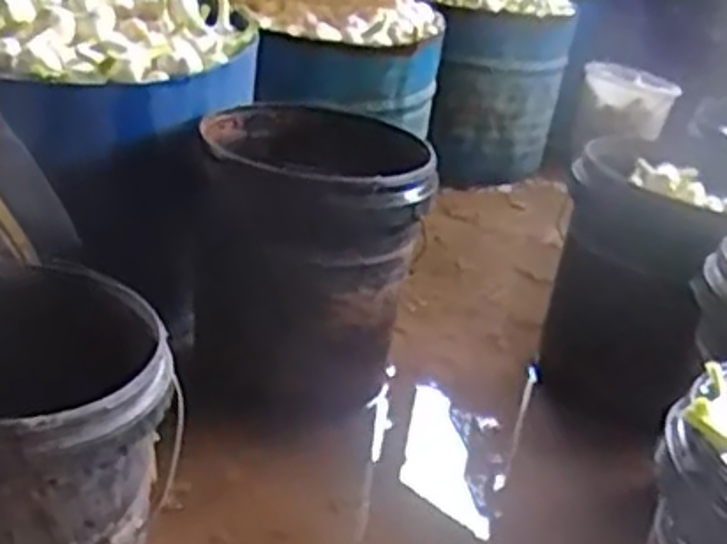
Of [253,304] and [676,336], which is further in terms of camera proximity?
[676,336]

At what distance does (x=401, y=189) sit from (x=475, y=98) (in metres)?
1.425

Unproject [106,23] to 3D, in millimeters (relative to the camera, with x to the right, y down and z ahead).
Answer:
(-448, -432, 1793)

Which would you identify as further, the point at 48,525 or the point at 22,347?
the point at 22,347

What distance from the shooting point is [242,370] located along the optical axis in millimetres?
1577

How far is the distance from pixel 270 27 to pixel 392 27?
0.257m

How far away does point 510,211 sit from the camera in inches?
111.28

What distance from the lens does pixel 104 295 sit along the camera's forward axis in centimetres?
117.3

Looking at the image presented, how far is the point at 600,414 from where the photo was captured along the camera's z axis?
182.7 cm

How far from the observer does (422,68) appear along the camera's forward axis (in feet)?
7.466

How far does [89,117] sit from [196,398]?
0.478 meters

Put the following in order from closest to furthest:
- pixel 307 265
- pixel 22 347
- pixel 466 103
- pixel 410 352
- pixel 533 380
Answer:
pixel 22 347 → pixel 307 265 → pixel 533 380 → pixel 410 352 → pixel 466 103

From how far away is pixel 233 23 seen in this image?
6.477 ft

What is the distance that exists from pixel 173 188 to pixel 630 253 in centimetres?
77.0

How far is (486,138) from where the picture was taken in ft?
9.644

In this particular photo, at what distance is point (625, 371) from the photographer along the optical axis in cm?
178.1

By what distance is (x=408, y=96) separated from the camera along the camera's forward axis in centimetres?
226.5

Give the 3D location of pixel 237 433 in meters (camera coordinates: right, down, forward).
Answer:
(-0.200, 0.255, 1.623)

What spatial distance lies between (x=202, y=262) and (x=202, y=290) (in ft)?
0.140

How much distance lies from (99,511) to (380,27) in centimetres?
142.3

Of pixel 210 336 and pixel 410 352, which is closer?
pixel 210 336

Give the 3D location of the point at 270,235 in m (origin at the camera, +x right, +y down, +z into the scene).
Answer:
(-0.136, -0.053, 1.515)

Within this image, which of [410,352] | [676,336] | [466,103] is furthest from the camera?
[466,103]
